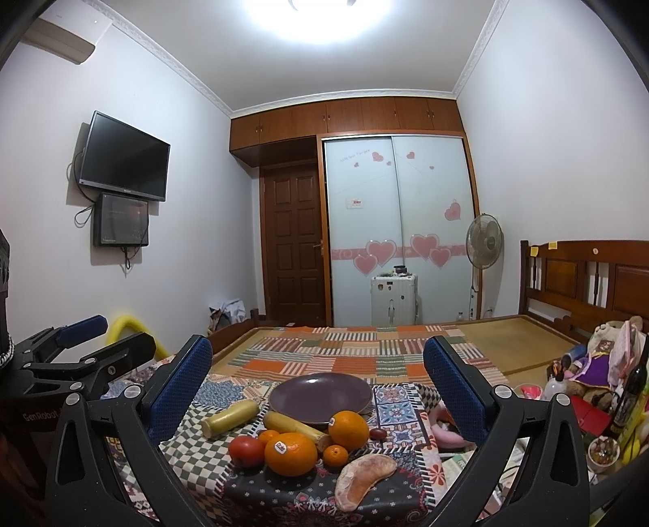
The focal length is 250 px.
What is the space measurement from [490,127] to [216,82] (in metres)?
2.544

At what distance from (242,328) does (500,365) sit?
1400 mm

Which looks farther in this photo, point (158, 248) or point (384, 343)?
point (158, 248)

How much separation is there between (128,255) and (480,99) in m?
2.991

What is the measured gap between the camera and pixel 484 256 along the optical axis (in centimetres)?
162.4

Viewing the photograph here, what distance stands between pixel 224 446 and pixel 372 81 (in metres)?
2.840

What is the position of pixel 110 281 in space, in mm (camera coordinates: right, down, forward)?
(-1186, 74, 1079)

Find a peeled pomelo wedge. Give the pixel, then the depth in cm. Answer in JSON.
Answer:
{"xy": [362, 479], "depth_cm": 21.8}

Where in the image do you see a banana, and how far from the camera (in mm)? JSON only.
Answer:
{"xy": [297, 428], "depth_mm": 309}

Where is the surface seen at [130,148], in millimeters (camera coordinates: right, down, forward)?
(-1133, -729, 1077)

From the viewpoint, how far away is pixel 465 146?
2.022m

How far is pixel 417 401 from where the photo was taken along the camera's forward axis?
1.317 feet

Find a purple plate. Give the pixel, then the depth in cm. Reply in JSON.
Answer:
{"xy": [320, 394], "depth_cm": 46.0}

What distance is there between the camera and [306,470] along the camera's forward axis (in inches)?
9.17

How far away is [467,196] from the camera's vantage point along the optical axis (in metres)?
2.077

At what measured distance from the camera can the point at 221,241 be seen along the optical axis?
94.38 inches

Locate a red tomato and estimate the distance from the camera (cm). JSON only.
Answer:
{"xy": [246, 451], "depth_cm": 25.2}

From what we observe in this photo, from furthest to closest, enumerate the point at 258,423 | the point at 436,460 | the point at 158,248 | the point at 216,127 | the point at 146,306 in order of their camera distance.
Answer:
the point at 216,127
the point at 158,248
the point at 146,306
the point at 258,423
the point at 436,460

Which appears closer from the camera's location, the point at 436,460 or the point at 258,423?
the point at 436,460

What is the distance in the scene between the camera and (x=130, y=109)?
105.4 centimetres

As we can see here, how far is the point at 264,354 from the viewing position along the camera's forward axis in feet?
3.877
